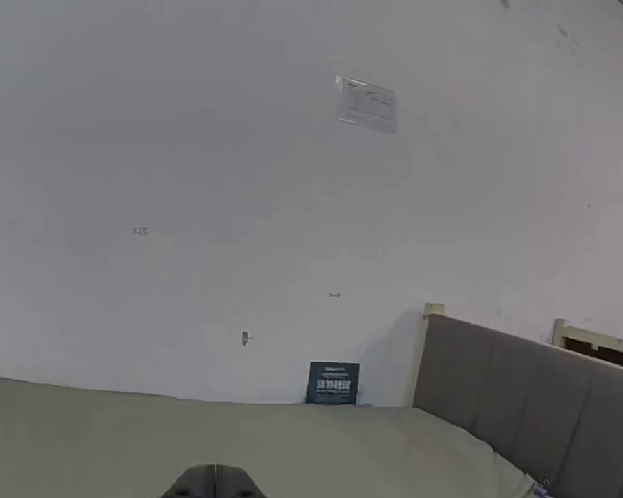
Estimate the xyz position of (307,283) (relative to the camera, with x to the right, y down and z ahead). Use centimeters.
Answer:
(-1.1, 10.6, 123.5)

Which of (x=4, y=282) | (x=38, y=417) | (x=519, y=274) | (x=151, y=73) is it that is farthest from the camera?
(x=519, y=274)

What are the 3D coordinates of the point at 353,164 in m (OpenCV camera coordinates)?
(0.141, -0.276, 1.294)

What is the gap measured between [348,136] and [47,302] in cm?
107.4

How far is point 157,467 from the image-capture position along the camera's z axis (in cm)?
63.2

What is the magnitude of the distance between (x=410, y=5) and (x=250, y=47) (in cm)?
71.4

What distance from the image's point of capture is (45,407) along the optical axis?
75.9 centimetres

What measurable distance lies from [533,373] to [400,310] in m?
0.575

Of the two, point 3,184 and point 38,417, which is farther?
point 3,184

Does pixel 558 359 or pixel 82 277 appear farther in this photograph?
pixel 82 277

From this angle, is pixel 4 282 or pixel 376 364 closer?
pixel 4 282

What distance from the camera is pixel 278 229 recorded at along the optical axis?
3.952 ft

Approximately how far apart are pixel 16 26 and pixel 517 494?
182.8cm

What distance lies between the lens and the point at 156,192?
107.7cm

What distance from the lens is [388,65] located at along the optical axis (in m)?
1.352

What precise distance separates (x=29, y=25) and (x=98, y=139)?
1.614 ft

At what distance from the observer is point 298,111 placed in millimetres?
1231

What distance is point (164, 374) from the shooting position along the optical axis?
42.34 inches

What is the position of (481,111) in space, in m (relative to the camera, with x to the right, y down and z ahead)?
(0.710, -0.559, 1.506)

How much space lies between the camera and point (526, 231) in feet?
5.204

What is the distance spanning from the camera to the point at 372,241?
4.314 feet

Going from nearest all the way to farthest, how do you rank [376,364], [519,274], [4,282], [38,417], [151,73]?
[38,417], [4,282], [151,73], [376,364], [519,274]

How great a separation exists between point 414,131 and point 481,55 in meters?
0.574
